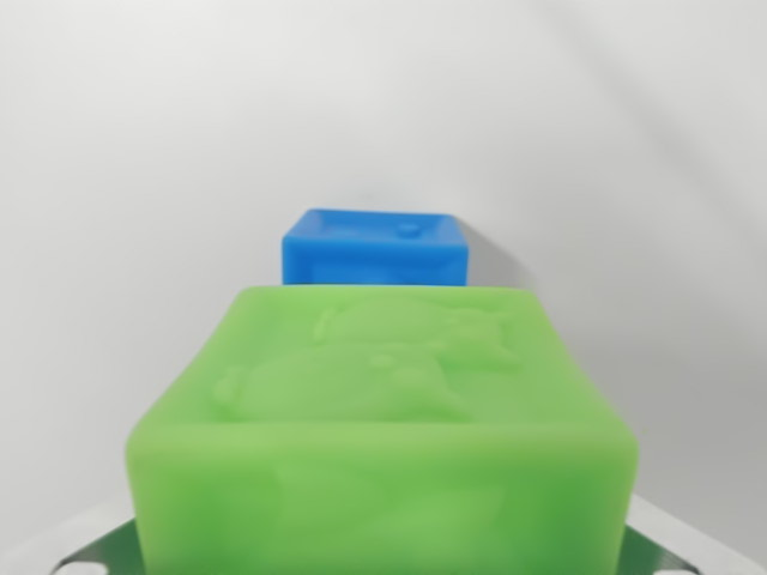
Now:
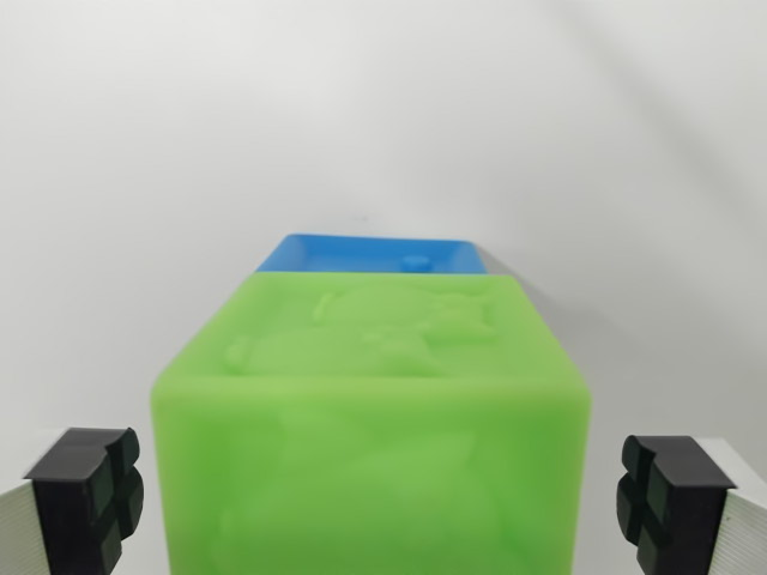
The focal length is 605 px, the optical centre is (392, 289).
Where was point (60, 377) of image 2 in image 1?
[130, 324]
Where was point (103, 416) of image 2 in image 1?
[163, 355]
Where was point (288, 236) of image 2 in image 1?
[307, 211]
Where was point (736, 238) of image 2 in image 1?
[661, 212]
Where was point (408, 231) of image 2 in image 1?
[403, 207]
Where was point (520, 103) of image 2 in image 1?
[489, 106]
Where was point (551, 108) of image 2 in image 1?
[514, 110]
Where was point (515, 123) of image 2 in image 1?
[486, 122]
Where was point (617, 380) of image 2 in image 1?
[571, 326]
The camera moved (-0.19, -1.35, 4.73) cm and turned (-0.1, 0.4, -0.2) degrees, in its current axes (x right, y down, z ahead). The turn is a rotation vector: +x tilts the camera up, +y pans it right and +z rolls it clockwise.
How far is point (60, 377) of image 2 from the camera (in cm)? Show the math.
In image 1: (130, 324)
Lens distortion: small
Without the rotation = (130, 324) rotated by (0.1, -0.4, 0.2) degrees = (125, 322)
Disparity in x = 125 - 60 = 65 px
Pixels from centre = 125 - 392 = -267 px
Depth = (focal length * move right - pixels from centre * move ahead) / disparity = (605 * (-0.19) - (-267) * 4.73) / 65 = (-114.95 - (-1262.91)) / 65 = 1147.96 / 65 = 17.7 cm
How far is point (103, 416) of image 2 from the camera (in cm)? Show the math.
In image 1: (163, 355)
Lens distortion: small
Without the rotation = (163, 355) rotated by (0.1, -0.4, 0.2) degrees = (158, 353)
Disparity in y = 353 - 416 = -63 px
Pixels from centre = 353 - 289 = 64 px
Depth = (focal length * move down - pixels from centre * move ahead) / disparity = (605 * (-1.35) - 64 * 4.73) / (-63) = (-816.75 - 302.72) / (-63) = -1119.47 / (-63) = 17.8 cm
